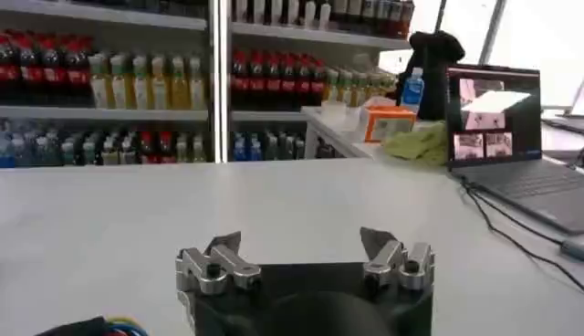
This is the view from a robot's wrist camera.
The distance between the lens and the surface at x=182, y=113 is 124.8 centimeters.
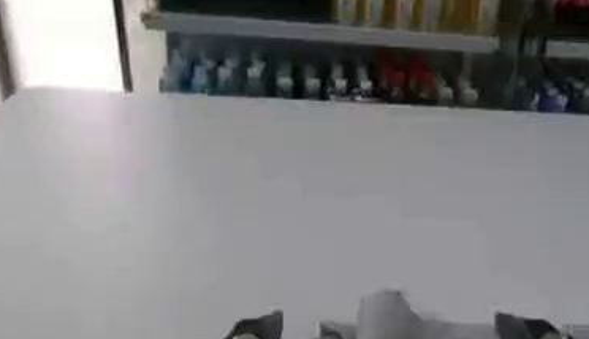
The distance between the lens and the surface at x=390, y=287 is 31.5 centimeters.
